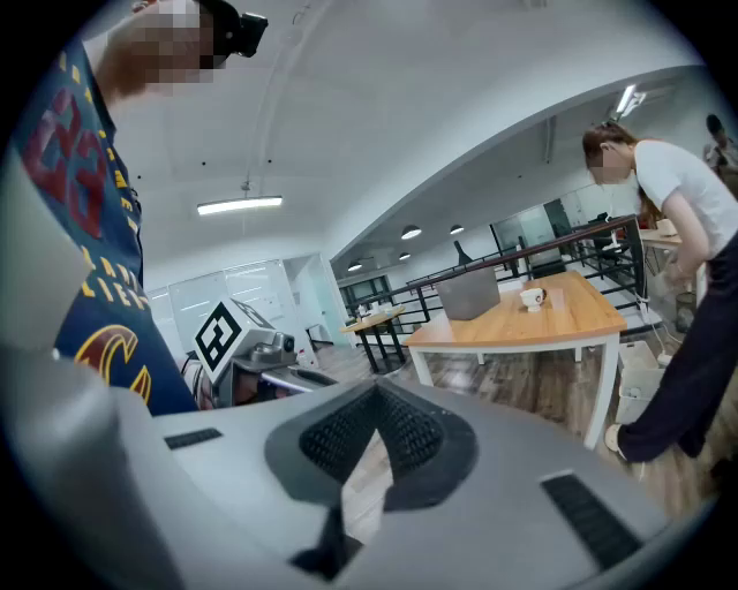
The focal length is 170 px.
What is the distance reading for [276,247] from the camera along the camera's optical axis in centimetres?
321.9

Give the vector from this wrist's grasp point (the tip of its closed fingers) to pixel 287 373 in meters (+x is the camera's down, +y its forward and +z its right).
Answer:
(0.024, 0.038, -0.076)

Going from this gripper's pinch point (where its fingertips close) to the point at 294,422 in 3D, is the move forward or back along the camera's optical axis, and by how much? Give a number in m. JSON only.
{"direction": "back", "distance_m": 0.051}

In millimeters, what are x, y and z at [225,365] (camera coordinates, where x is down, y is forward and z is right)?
(62, 113, -127)

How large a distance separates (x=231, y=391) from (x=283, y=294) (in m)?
3.514

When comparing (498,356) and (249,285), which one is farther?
(249,285)

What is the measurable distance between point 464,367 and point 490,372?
1.045 ft

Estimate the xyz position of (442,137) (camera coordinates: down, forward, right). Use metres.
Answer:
(-1.786, 1.529, 0.760)

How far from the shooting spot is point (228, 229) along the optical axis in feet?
8.716

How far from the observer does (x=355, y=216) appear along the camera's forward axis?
9.841ft

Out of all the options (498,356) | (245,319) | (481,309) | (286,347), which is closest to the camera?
(245,319)

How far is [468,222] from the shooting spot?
227.79 inches

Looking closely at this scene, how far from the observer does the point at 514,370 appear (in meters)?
1.235

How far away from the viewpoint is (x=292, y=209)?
11.289 feet

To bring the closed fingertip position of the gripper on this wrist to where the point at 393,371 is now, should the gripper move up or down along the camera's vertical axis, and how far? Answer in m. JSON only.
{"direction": "down", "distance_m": 0.960}

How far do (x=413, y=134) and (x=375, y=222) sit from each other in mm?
1421

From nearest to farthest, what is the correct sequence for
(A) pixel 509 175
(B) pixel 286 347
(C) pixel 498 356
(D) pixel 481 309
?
(B) pixel 286 347, (D) pixel 481 309, (C) pixel 498 356, (A) pixel 509 175

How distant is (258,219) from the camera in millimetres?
3025

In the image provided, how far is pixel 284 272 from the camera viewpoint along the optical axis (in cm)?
326.6

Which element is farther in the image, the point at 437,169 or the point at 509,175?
the point at 509,175

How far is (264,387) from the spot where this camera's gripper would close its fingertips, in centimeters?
9.6

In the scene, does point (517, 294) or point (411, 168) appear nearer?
point (517, 294)

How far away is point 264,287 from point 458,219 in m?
6.519

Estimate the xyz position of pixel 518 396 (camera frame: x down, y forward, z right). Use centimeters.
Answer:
(77.3, 95.2, 105.1)

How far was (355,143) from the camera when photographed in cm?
239.5

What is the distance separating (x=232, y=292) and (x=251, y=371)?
351.1 centimetres

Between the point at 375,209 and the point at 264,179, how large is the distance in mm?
2147
